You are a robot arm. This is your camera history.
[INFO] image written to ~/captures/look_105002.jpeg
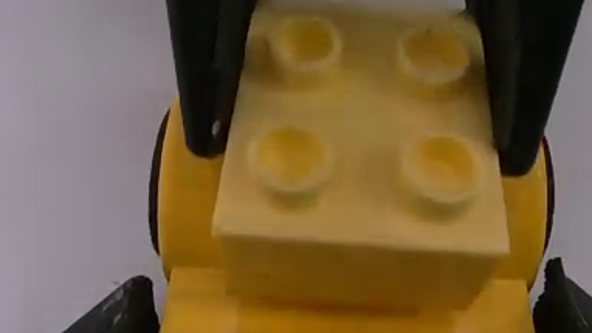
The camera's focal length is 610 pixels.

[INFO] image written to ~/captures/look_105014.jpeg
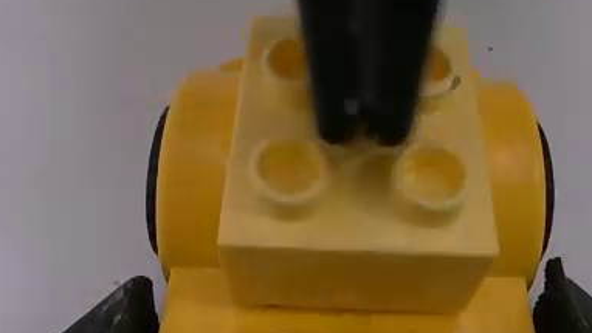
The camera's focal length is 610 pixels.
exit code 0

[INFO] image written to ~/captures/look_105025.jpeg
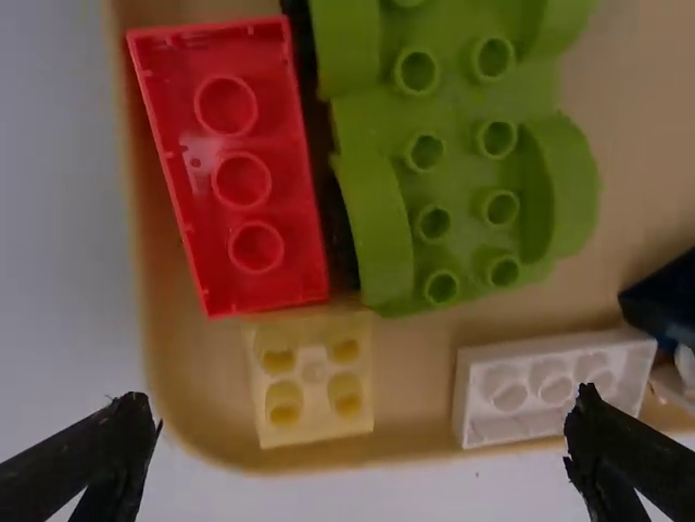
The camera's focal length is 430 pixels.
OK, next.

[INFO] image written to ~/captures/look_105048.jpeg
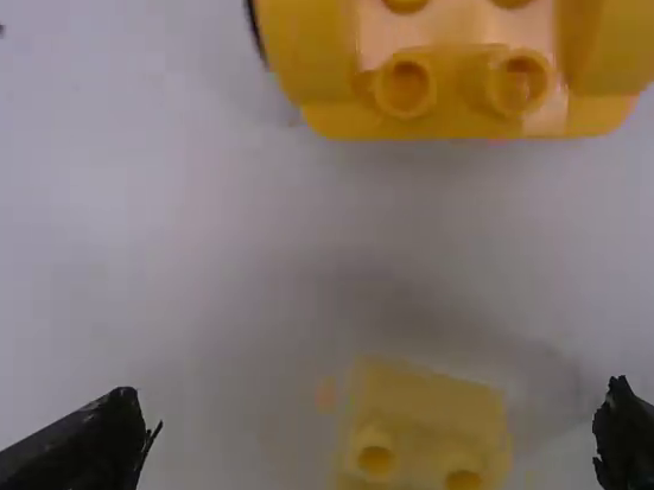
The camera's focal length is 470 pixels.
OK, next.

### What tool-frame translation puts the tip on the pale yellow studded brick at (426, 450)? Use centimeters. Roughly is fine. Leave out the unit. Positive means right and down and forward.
(1, 0, -1)

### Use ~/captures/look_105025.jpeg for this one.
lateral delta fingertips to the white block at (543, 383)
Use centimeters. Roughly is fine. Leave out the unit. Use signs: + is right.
6

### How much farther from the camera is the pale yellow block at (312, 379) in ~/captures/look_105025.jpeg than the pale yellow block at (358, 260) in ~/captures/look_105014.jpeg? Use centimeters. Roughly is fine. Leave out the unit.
4

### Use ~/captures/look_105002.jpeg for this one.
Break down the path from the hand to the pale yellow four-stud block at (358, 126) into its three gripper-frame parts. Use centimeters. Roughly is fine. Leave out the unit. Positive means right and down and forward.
(0, -4, 0)

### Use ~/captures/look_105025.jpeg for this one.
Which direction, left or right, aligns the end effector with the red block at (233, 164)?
left

